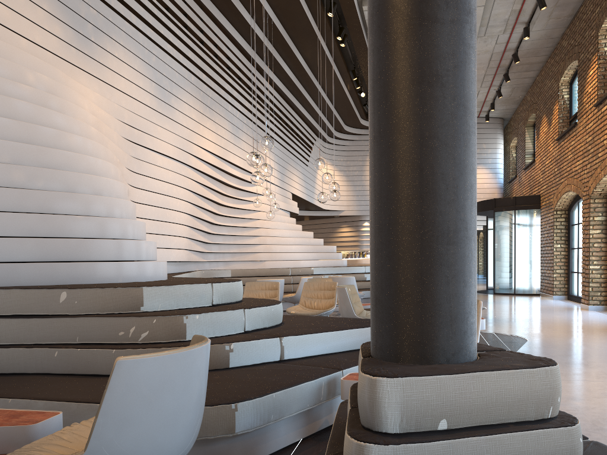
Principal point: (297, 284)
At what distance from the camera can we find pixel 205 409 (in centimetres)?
251

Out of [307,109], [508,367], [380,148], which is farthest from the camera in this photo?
[307,109]

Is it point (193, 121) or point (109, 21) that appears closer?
point (109, 21)

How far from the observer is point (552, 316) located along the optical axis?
369 inches

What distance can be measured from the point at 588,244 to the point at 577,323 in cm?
267

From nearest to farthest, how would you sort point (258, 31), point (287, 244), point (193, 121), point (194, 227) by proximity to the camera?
1. point (193, 121)
2. point (194, 227)
3. point (258, 31)
4. point (287, 244)

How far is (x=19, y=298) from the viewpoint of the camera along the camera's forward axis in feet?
10.9

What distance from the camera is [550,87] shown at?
13.2m

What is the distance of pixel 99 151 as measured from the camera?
4751mm

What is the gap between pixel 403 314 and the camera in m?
1.74

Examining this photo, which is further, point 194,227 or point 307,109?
point 307,109

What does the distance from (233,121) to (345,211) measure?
32.4 feet

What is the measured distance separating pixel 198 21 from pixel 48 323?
673 centimetres

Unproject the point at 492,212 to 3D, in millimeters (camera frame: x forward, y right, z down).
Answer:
(17309, 6454, -2373)

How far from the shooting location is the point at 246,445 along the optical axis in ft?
8.83

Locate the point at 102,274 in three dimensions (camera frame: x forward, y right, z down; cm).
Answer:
(392, -146, -8)

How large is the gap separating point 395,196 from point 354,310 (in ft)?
13.9

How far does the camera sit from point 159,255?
22.7 feet

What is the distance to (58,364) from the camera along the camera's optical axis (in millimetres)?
3215

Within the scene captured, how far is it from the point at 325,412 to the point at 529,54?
13071mm

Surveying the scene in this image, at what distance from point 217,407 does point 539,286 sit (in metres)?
13.9

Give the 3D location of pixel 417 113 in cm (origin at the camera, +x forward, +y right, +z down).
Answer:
(169, 39, -55)

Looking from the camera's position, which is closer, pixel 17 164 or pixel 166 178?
pixel 17 164
